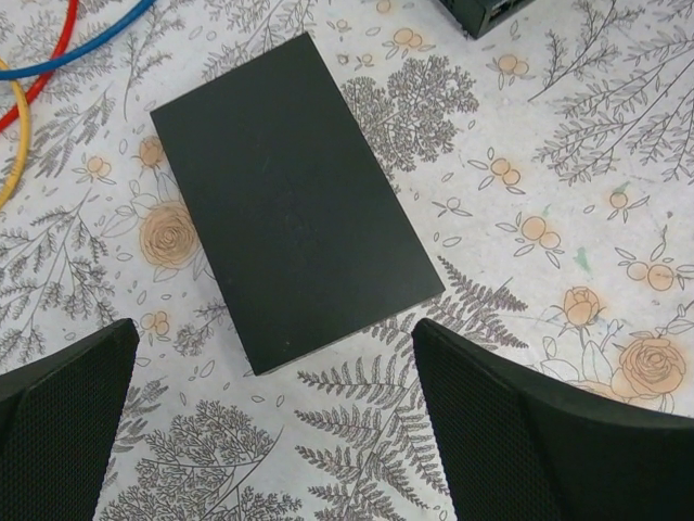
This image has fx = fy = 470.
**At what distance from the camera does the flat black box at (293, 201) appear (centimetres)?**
23.8 centimetres

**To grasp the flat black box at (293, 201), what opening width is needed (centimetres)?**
9.8 centimetres

